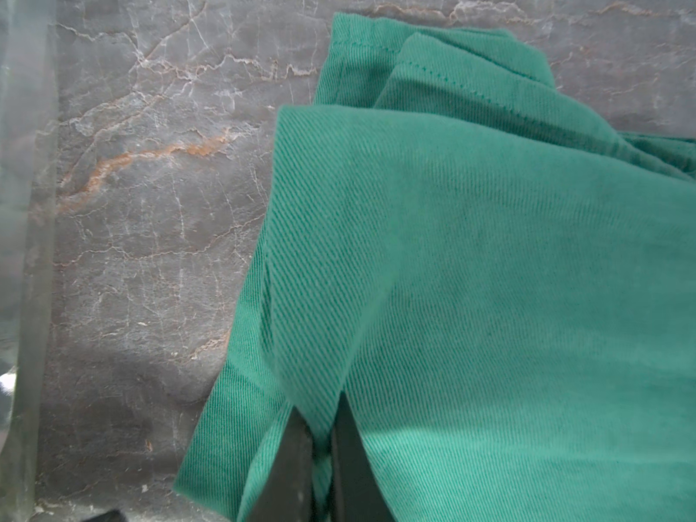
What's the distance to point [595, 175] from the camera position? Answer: 14.1 centimeters
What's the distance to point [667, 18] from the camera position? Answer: 17.5 centimeters
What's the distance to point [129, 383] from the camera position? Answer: 16.0 centimeters
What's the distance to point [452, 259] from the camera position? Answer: 12.5 centimeters
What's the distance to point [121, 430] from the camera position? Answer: 16.2 centimeters
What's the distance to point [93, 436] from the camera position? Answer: 16.0 centimeters
